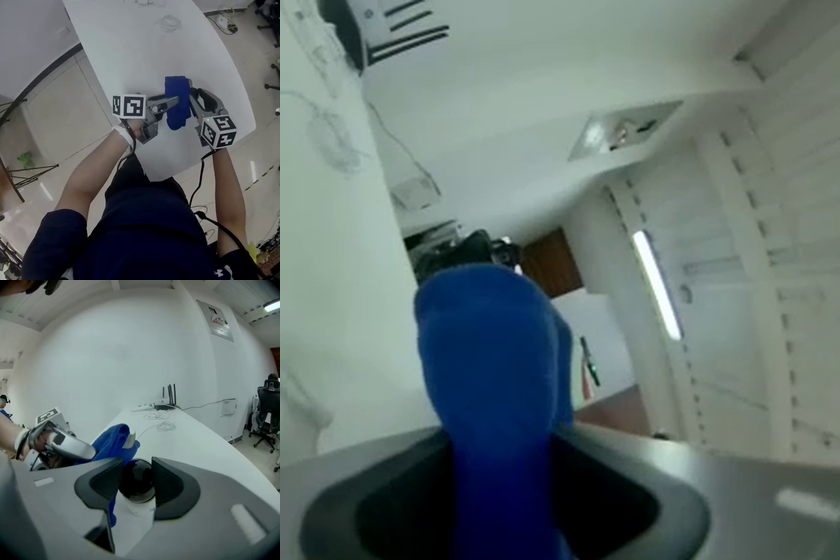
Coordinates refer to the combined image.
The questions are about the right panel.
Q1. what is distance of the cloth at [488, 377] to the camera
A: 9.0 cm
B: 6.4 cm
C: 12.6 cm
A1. A: 9.0 cm

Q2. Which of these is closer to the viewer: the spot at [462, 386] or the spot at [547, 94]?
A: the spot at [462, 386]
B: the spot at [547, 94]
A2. A: the spot at [462, 386]

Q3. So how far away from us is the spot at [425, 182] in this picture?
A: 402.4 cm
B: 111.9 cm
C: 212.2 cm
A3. B: 111.9 cm

